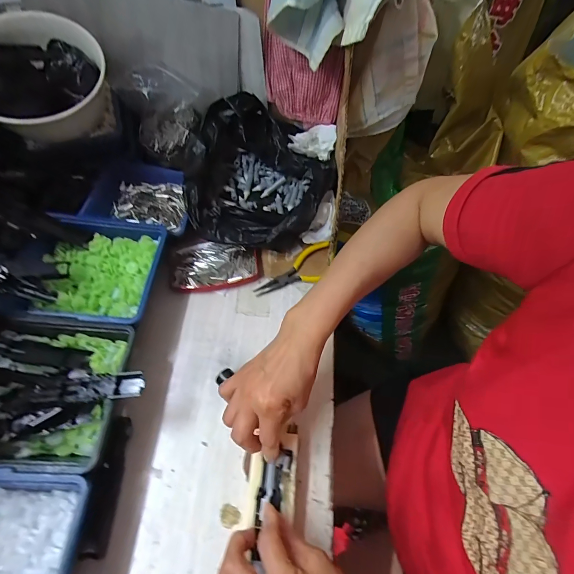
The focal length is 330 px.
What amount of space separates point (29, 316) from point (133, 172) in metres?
0.257

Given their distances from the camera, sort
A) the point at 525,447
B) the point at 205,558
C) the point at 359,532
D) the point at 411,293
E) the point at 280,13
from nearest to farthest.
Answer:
the point at 525,447 → the point at 205,558 → the point at 280,13 → the point at 359,532 → the point at 411,293

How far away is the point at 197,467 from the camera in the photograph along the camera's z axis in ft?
1.155

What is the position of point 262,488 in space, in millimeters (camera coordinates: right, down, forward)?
(-24, 194, 322)

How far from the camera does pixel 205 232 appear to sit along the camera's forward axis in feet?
1.534

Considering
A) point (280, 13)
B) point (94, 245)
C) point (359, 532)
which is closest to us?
point (280, 13)

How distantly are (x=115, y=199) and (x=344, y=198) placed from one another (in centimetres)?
36.4

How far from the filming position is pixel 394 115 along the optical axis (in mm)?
486

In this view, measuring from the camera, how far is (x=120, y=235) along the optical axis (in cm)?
44.9

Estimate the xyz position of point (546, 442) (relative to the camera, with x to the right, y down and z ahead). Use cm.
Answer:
(16.1, 9.6, 20.8)

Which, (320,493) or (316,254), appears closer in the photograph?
(320,493)

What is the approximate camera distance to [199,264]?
481 millimetres

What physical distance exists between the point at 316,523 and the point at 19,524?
0.265 metres

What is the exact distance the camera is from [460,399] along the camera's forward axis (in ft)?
0.889

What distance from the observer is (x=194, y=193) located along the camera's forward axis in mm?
473

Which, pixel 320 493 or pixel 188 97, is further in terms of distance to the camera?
pixel 188 97

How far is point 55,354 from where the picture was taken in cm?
35.8

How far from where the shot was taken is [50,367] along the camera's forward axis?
351mm

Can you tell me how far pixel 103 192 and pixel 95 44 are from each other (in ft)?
0.611

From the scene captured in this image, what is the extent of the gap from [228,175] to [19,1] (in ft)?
1.112

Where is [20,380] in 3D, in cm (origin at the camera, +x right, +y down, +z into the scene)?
(-26.9, 9.4, 33.7)

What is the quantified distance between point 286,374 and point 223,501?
0.157m

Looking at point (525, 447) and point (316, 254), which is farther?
point (316, 254)
